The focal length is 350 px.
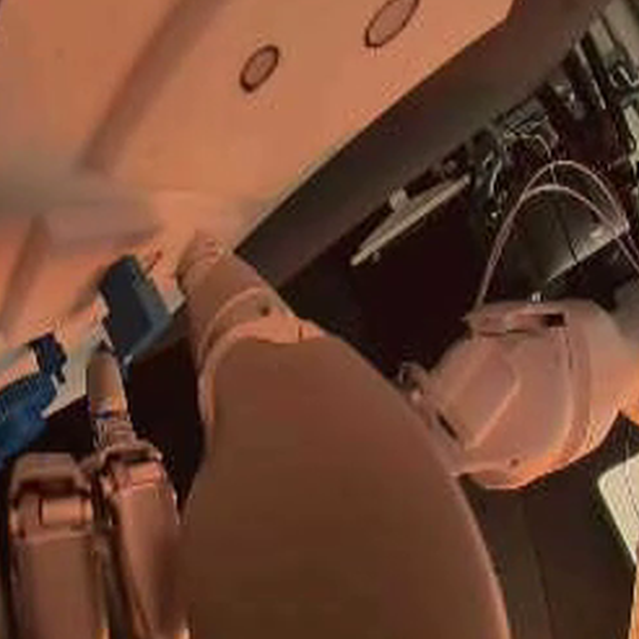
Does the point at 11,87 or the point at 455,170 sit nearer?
the point at 11,87

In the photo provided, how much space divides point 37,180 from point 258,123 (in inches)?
2.80

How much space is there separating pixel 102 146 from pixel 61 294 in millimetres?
54

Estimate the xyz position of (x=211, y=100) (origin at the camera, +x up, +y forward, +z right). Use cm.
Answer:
(4.7, 8.4, -2.5)

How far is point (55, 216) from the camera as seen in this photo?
0.08 metres

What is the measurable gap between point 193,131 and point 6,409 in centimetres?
14.7

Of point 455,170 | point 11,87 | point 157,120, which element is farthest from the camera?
point 455,170

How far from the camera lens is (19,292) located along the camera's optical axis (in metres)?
0.08

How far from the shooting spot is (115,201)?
0.307ft

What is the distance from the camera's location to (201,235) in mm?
161

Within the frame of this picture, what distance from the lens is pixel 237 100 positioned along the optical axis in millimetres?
93

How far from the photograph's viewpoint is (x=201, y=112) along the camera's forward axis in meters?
0.09

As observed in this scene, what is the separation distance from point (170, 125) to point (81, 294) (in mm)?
69

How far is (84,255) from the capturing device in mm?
96

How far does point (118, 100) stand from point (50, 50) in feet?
0.08

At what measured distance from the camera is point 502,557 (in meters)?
2.11

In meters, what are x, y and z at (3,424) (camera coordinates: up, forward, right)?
(-0.040, 0.137, -0.175)

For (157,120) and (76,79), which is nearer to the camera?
(76,79)

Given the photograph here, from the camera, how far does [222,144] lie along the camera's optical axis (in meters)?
0.11

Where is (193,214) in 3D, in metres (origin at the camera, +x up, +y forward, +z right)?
(0.037, 0.139, -0.050)

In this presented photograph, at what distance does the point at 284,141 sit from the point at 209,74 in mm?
67

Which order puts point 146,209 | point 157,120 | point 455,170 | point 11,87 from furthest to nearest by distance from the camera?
1. point 455,170
2. point 146,209
3. point 157,120
4. point 11,87

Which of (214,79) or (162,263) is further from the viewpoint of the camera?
(162,263)
